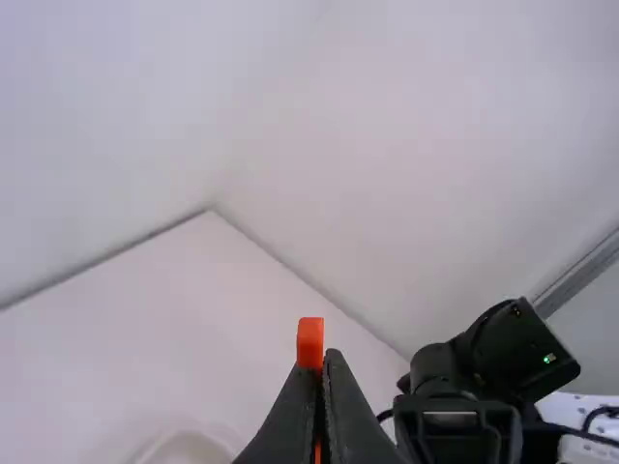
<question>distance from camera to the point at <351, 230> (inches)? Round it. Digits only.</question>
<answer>38</answer>
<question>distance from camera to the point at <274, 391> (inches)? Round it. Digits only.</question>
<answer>26</answer>
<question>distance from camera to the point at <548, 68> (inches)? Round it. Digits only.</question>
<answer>30</answer>
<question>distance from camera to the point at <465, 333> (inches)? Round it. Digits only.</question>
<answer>13</answer>
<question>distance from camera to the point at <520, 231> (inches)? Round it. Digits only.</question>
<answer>34</answer>
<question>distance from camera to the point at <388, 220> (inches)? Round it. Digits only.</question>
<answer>37</answer>
